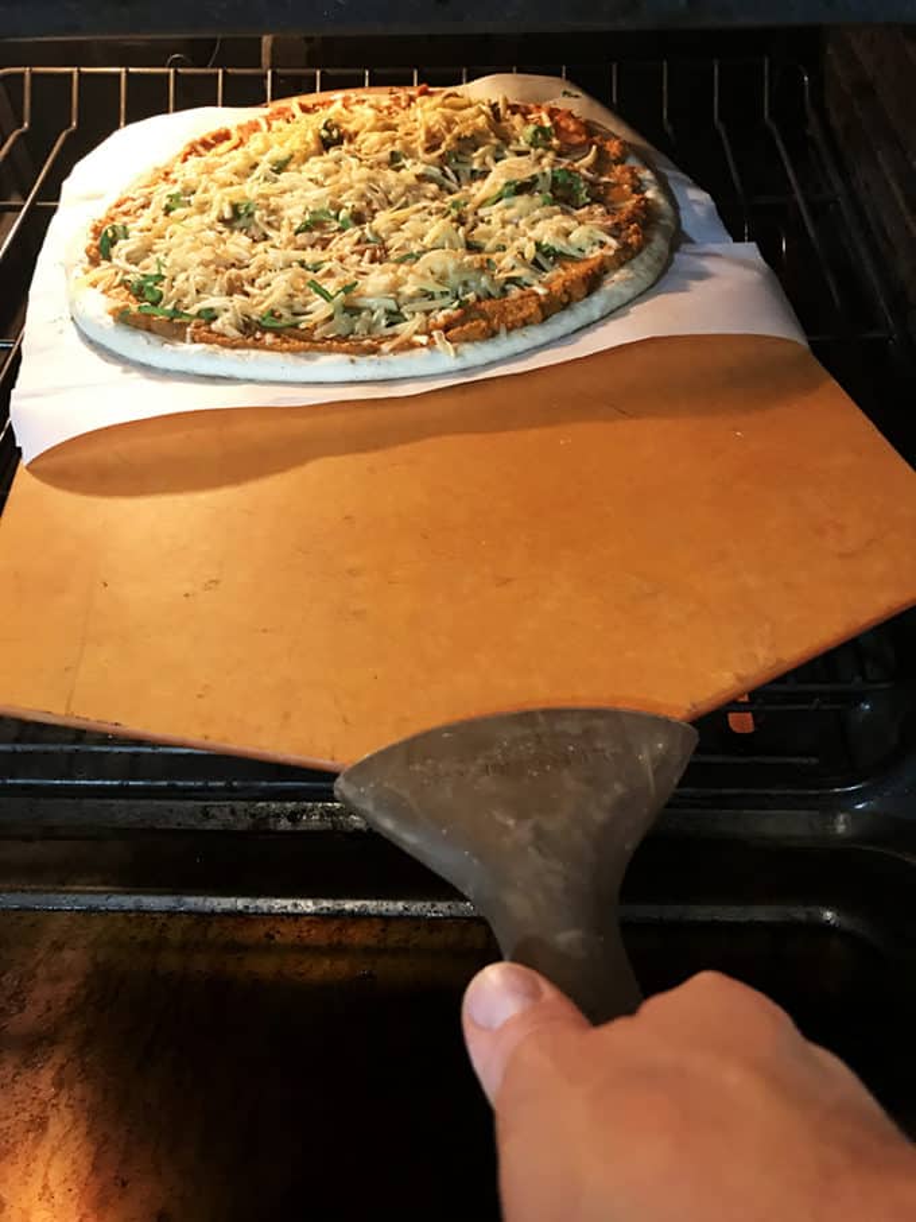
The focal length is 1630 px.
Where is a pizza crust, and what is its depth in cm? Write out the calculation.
Pixel: (373, 365)
Edges: (99, 344), (664, 268)
Size in the image = sqrt((664 - 99)^2 + (344 - 268)^2) = 570 px
Physical size ≈ 27.0 cm
Depth = focal length * physical size / size in the image = 1630 * 27.0 / 570 = 77.2 cm
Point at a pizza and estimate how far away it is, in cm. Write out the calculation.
Pixel: (375, 237)
Edges: (73, 275), (671, 205)
Size in the image = sqrt((671 - 73)^2 + (275 - 205)^2) = 602 px
Physical size ≈ 30.1 cm
Depth = focal length * physical size / size in the image = 1630 * 30.1 / 602 = 81.5 cm
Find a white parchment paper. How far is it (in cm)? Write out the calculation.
Pixel: (140, 394)
Edges: (27, 318), (760, 259)
Size in the image = sqrt((760 - 27)^2 + (318 - 259)^2) = 735 px
Physical size ≈ 35.6 cm
Depth = focal length * physical size / size in the image = 1630 * 35.6 / 735 = 78.9 cm
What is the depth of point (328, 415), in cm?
75.0
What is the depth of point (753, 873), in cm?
75.4
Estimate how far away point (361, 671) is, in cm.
63.2
